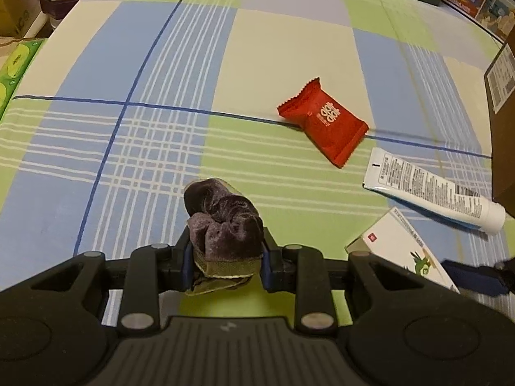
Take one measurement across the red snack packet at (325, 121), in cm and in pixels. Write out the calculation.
Actual size ≈ 6.4 cm
Edges: (296, 94), (354, 149)
Size in pixels = √((354 − 296)² + (149 − 94)²) = 80 px
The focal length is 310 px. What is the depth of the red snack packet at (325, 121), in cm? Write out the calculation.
Depth = focal length × actual size ÷ size in pixels = 310 × 6.4 ÷ 80 = 24.8 cm
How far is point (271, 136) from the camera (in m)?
0.240
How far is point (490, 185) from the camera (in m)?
0.228
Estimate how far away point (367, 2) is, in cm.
38.9
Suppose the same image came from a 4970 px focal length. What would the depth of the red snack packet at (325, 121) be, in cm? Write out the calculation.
Depth = focal length × actual size ÷ size in pixels = 4970 × 6.4 ÷ 80 = 397.6 cm
